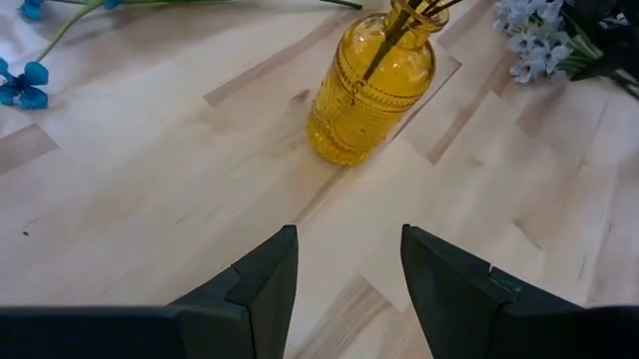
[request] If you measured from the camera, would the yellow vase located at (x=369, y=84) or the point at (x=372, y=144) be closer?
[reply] The yellow vase located at (x=369, y=84) is nearer the lens.
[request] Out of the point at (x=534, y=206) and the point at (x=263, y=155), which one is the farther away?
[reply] Probably the point at (x=534, y=206).
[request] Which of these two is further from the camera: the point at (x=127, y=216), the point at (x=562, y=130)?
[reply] Probably the point at (x=562, y=130).
